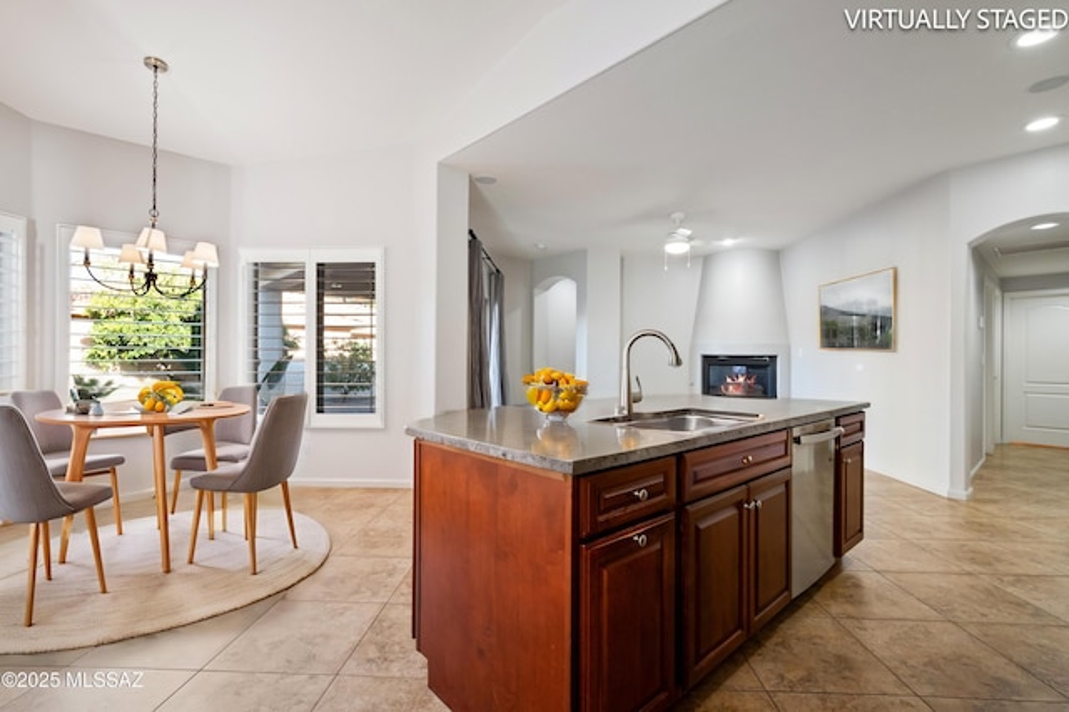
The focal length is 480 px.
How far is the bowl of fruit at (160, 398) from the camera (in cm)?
277.7
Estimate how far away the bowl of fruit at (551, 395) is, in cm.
182.7
